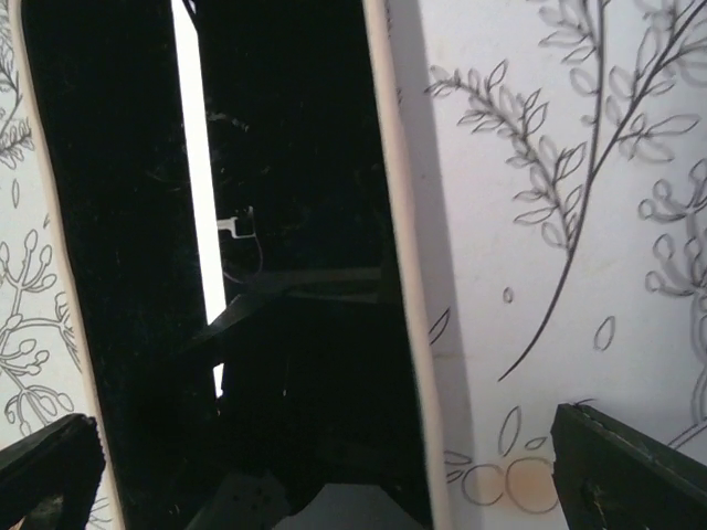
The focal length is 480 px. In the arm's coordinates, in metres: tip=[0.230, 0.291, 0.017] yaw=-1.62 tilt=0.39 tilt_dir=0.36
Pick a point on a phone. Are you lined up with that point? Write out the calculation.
Phone: at (219, 137)
Where the gripper would land: (337, 419)
Error right in the picture ≈ -0.025 m
Error up in the picture ≈ 0.062 m
Picture right, in the arm's axes = (cos(yaw), sin(yaw)) = (cos(-1.62), sin(-1.62)) = (-0.049, -0.999)
Picture up, in the arm's axes = (-sin(yaw), cos(yaw)) = (0.999, -0.049)
Move = error right × picture right + error up × picture up = -0.025 × (-0.049, -0.999) + 0.062 × (0.999, -0.049) = (0.063, 0.022) m
Goal = tip + move = (0.230, 0.291) + (0.063, 0.022) = (0.293, 0.313) m
Distance to move = √(0.063² + 0.022²) = 0.067 m
Lined up (within 0.02 m)? 0.067 ≥ 0.02, so no
